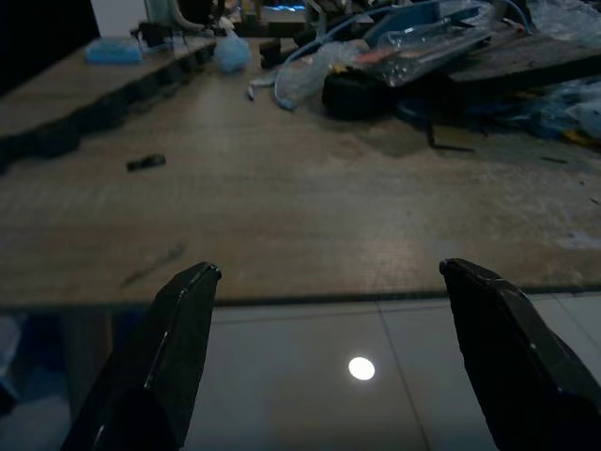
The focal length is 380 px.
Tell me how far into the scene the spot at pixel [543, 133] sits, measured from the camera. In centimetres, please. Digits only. 40.2
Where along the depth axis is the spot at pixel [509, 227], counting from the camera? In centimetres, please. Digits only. 27.6
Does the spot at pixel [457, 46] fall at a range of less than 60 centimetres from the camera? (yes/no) yes
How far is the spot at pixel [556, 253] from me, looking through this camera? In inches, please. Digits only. 10.0
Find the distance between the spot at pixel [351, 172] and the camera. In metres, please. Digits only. 0.337
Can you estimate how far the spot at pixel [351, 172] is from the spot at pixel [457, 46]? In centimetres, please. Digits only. 21.3
